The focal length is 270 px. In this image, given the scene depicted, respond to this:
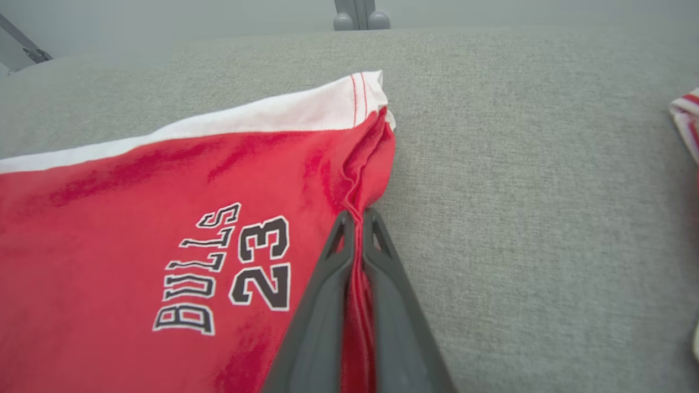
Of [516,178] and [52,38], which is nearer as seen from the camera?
[516,178]

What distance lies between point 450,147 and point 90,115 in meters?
0.312

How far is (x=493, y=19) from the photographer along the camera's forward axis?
45.3 centimetres

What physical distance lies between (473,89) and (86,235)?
0.245m

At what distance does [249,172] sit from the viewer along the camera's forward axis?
144 millimetres

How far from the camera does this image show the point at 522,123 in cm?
16.0

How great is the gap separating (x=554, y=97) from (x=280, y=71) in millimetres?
200

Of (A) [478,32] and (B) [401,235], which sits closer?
(B) [401,235]

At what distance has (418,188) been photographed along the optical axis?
0.147m

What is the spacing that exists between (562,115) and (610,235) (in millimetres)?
76

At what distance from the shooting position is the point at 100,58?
12.32 inches

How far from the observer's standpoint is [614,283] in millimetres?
112

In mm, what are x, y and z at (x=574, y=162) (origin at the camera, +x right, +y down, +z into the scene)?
(119, -18, 142)

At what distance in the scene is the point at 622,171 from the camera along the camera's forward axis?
5.34 inches

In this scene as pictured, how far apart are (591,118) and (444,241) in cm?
12.0

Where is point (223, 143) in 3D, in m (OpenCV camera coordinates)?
(-0.069, -0.029, 0.148)

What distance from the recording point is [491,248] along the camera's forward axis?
0.127m

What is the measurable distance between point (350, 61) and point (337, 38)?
44 mm

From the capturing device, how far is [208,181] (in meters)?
0.148

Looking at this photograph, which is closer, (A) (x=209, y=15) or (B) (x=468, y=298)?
(B) (x=468, y=298)

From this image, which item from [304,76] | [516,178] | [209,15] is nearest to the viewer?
[516,178]

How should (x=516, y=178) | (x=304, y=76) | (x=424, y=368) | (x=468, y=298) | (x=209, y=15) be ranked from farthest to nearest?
(x=209, y=15) > (x=304, y=76) > (x=516, y=178) > (x=468, y=298) > (x=424, y=368)

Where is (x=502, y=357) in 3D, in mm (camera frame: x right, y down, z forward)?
(60, 64, 106)
